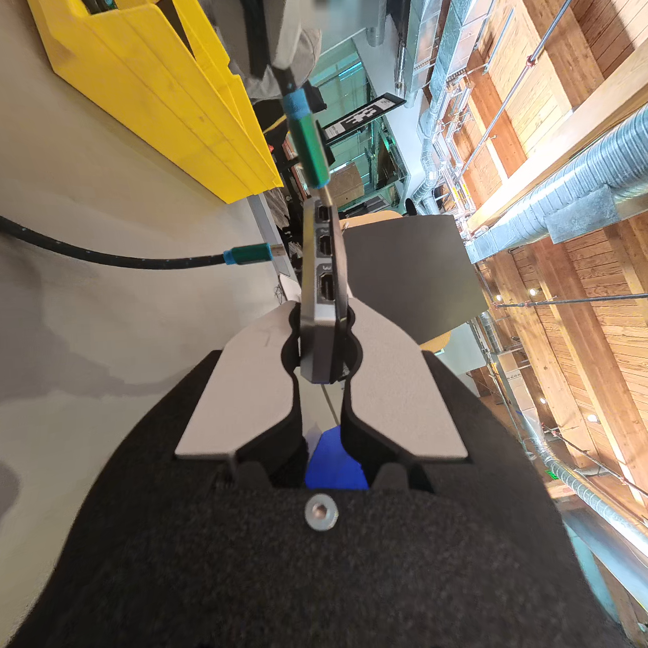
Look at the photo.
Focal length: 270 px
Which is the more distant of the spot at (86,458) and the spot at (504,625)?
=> spot at (86,458)
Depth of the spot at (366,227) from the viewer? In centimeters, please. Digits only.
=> 59
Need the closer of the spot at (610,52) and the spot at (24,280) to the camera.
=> spot at (24,280)
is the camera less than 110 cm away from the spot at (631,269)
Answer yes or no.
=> no
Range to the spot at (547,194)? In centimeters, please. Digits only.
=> 238
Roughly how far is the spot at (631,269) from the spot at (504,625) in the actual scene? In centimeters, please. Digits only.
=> 369
